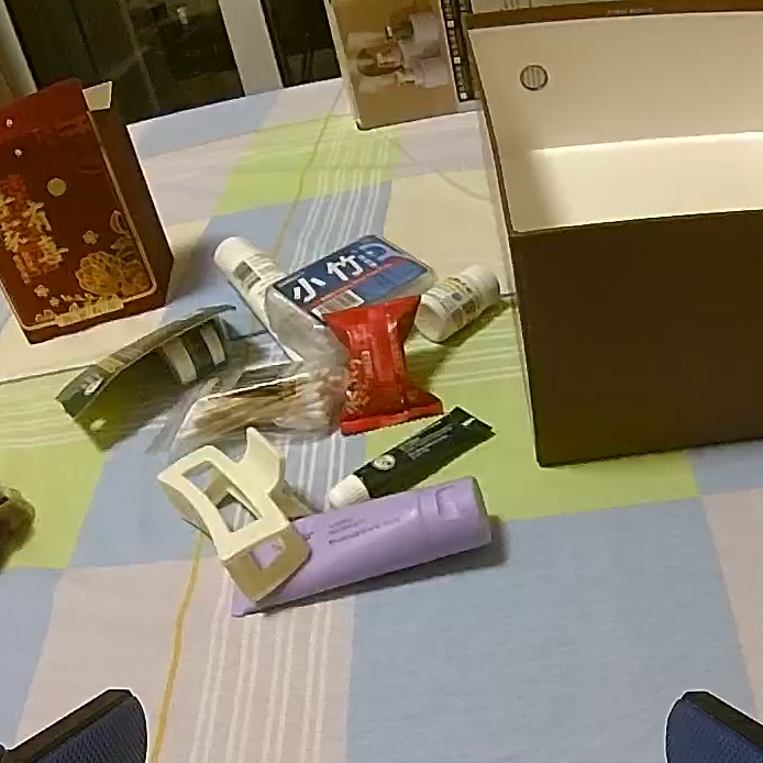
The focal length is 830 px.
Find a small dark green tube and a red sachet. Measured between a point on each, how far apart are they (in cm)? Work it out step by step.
Small dark green tube: pixel (424, 456), depth ~ 37.7 cm
Red sachet: pixel (380, 367), depth ~ 40.4 cm
Offset in the image plane ~ 5.0 cm
Depth offset = 40.4 - 37.7 = 2.7 cm
Distance = sqrt(offset in the image plane**2 + depth offset**2) = sqrt(5.0**2 + 2.7**2) = 5.7 cm
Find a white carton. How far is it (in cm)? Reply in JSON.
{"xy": [412, 33], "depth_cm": 61.9}
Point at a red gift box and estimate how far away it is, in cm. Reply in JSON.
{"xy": [62, 224], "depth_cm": 48.2}
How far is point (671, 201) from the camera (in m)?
0.515
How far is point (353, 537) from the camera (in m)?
0.334
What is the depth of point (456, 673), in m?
0.308
